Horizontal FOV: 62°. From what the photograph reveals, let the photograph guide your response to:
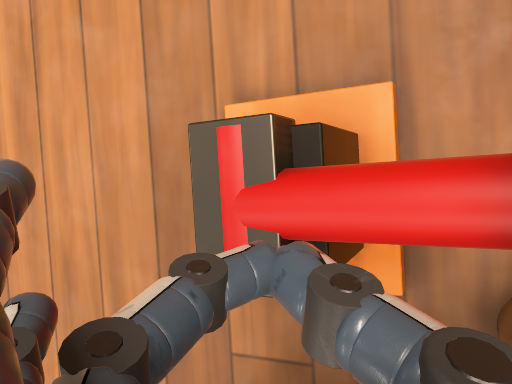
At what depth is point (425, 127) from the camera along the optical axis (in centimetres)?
36.0

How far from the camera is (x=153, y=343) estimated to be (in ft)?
0.300

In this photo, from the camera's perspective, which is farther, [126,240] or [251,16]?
[126,240]

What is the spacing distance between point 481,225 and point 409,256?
0.197 m

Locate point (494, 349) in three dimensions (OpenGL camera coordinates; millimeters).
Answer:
(49, -32, -87)

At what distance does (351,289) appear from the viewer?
0.347 feet

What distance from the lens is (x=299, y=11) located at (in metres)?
0.401

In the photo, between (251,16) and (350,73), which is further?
(251,16)

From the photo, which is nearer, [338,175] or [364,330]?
[364,330]

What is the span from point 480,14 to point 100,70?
0.403 metres

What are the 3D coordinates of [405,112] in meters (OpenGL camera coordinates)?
(0.129, 0.068, -0.366)

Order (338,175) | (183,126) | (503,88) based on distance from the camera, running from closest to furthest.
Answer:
(338,175) < (503,88) < (183,126)

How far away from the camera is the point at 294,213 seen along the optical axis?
23.5cm

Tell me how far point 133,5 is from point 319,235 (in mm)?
384

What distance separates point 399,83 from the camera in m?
0.367

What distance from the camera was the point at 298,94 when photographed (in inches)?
15.24

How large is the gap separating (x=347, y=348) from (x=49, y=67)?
1.859ft

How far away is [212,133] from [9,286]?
19.78 inches

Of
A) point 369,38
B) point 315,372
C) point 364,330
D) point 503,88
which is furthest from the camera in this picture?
point 315,372

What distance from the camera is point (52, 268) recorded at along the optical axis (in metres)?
0.567

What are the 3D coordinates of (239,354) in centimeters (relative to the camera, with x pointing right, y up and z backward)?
(-1.8, -17.2, -45.2)

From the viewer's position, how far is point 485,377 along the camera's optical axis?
80 millimetres

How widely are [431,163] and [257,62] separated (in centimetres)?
26.1
